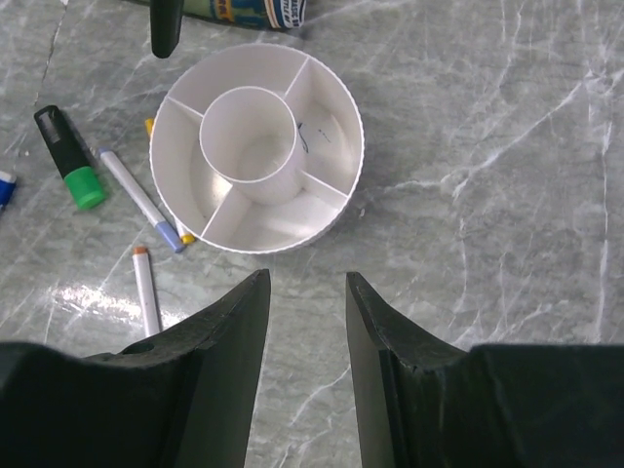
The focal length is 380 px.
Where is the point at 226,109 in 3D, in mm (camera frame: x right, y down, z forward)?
(-61, -81, 254)

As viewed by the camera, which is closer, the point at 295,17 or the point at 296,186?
the point at 296,186

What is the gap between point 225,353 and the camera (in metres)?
0.084

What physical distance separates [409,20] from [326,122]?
0.461 feet

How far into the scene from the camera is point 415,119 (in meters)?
0.358

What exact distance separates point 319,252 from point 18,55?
358mm

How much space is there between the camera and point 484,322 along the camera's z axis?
342 mm

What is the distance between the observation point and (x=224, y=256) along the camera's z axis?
356 mm

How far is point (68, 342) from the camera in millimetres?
353

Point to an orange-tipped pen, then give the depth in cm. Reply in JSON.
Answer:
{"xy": [146, 288], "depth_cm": 34.7}

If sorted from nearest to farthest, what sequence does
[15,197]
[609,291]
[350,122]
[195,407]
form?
[195,407] < [350,122] < [609,291] < [15,197]

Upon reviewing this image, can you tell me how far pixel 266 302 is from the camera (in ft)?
0.473

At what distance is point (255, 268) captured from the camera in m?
0.352

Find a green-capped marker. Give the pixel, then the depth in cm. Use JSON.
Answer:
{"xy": [69, 161], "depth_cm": 35.0}

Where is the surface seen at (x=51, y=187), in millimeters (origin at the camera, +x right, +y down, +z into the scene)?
(-258, -43, 365)

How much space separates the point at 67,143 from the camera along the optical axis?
1.162 ft

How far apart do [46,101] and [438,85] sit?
0.381 meters

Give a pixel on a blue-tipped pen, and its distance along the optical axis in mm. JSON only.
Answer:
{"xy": [137, 200], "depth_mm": 351}

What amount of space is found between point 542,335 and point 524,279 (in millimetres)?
52

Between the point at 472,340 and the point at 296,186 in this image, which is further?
the point at 472,340
